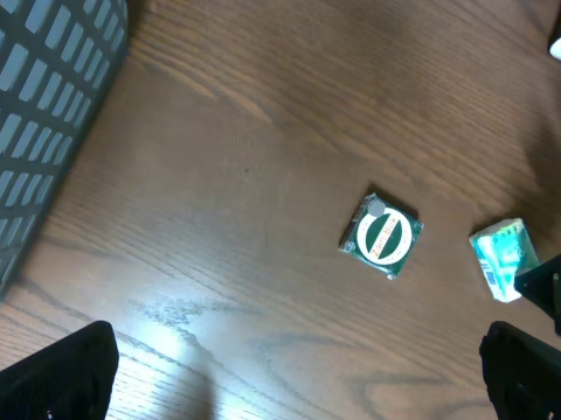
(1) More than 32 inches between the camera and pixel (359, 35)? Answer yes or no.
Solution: no
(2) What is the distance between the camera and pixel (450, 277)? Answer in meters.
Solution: 0.402 meters
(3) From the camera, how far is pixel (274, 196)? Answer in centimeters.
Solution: 39.0 centimeters
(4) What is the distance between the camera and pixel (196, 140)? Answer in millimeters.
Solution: 385 millimeters
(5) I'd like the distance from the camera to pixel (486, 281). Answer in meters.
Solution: 0.405 meters
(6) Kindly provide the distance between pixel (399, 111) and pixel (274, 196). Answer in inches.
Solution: 6.4 inches
